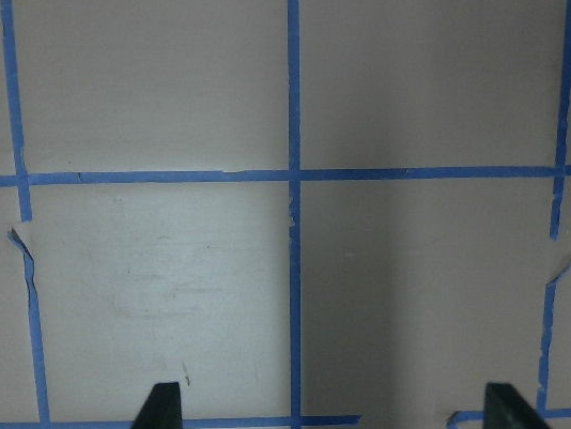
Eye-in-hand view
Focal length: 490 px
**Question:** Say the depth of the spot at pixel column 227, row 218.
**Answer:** 0.451 meters

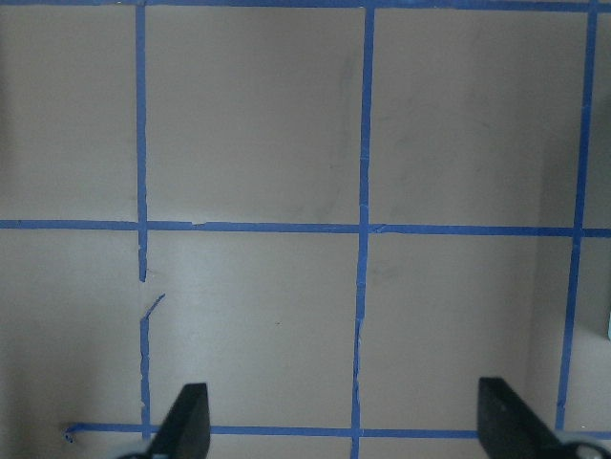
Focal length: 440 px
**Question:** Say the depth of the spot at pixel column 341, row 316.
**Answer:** 0.506 meters

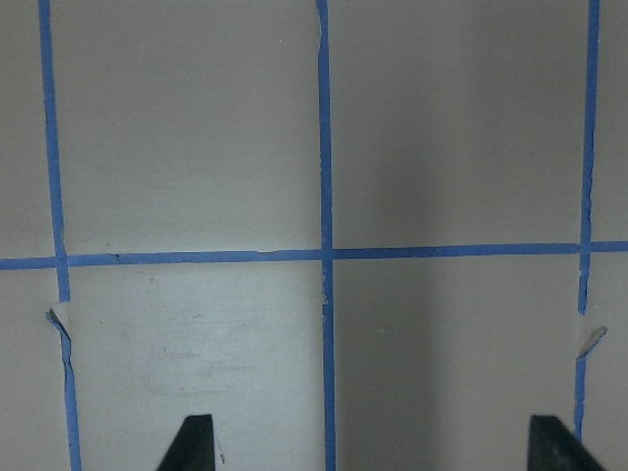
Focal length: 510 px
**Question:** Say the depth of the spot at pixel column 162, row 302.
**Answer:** 0.480 meters

